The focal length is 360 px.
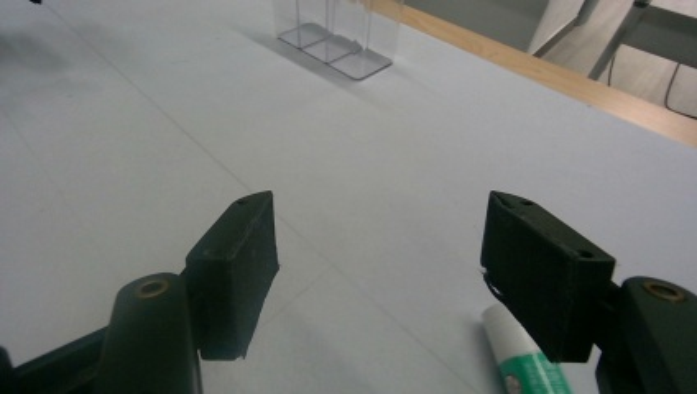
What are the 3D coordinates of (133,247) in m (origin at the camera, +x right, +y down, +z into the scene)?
(-0.128, 0.030, 0.213)

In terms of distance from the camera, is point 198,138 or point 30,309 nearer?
point 30,309

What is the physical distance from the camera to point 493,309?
0.586ft

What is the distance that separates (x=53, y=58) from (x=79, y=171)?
0.174 m

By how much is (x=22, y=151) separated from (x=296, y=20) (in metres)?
0.255

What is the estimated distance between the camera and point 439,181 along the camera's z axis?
0.264 m

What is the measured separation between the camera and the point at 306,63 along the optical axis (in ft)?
1.187

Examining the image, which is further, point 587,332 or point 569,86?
point 569,86

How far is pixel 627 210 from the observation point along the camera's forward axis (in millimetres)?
257

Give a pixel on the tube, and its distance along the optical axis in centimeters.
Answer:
[520, 361], 15.9 centimeters

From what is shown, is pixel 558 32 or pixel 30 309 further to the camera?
pixel 558 32

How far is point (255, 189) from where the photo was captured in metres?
0.248

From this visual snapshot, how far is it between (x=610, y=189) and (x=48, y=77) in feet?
1.587

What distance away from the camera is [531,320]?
0.266 ft

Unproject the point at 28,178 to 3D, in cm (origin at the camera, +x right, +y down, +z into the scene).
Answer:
(-21.9, -1.3, 24.3)

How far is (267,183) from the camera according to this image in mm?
252

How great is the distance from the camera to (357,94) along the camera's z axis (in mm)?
331

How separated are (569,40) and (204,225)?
235.8cm
